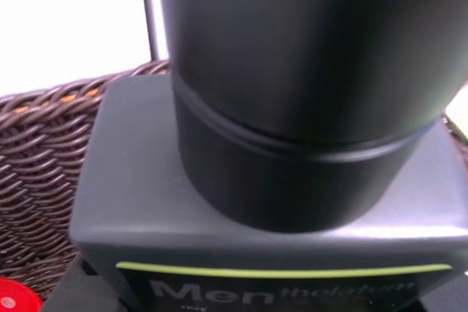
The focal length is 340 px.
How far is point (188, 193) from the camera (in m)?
0.072
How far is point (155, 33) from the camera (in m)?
0.162
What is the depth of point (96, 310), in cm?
9.4
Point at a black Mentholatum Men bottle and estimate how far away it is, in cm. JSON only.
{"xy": [277, 213], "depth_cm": 6.4}
